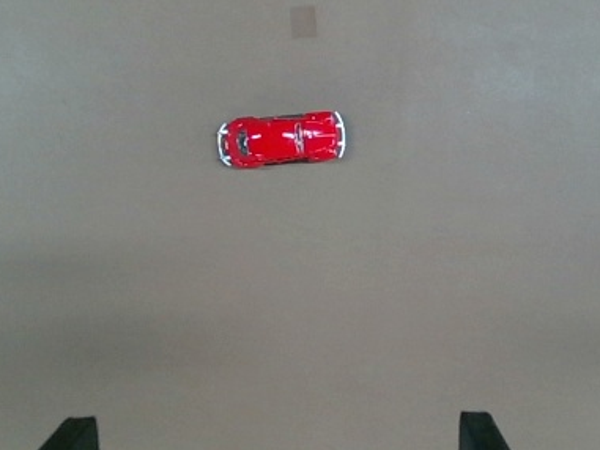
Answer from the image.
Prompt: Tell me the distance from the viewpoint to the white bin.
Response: White bin not found.

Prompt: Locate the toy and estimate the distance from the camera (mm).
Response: x=282, y=139, 552 mm

